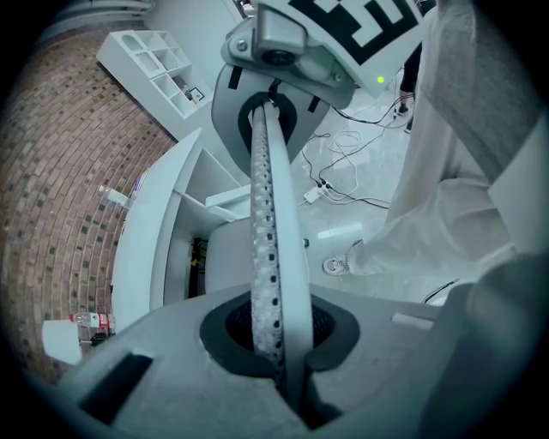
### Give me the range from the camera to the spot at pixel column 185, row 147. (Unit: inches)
19.3 in

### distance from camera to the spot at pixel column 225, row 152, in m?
1.316 m

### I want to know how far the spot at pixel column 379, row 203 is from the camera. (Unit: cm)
77.2 cm

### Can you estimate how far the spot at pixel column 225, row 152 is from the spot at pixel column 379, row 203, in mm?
1546 mm

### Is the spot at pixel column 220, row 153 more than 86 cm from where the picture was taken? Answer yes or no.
yes

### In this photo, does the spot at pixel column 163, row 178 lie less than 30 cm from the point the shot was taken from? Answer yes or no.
no

